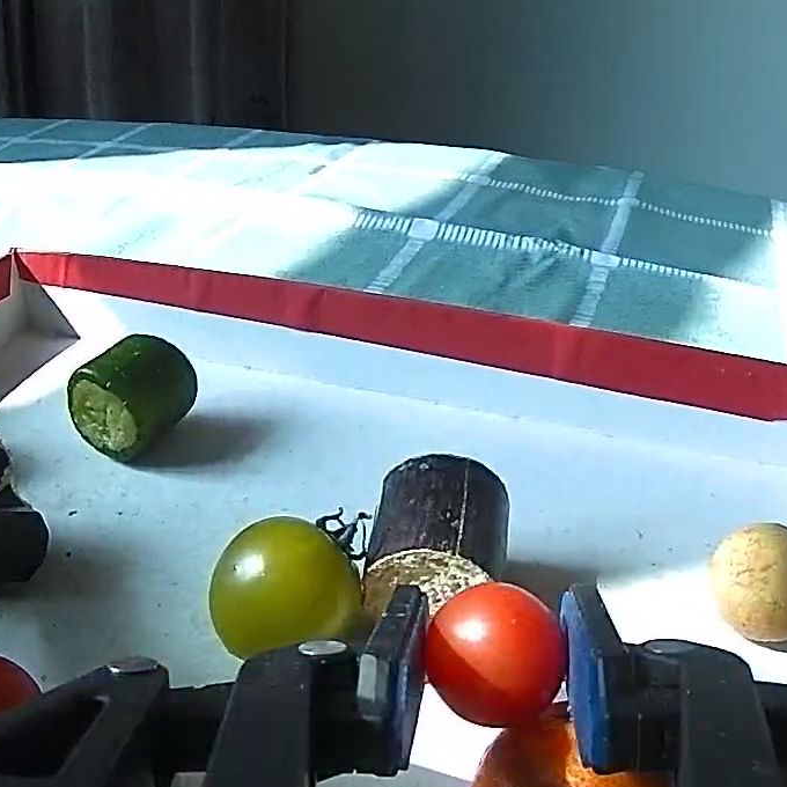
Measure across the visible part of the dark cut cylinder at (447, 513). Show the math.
Actual span ≈ 3.0 cm
Edges: (379, 508), (507, 518)
Span in the image = √((507 - 379)² + (518 - 508)²) = 128 px
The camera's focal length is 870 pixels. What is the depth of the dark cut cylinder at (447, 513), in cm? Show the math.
Depth = focal length · actual span / span in the image = 870 · 3.0 / 128 = 20.4 cm
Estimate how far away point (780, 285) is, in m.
0.41
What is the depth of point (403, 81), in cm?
119.0
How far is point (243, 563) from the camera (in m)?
0.18
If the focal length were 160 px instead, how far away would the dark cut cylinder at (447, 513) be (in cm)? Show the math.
Depth = focal length · actual span / span in the image = 160 · 3.0 / 128 = 3.8 cm
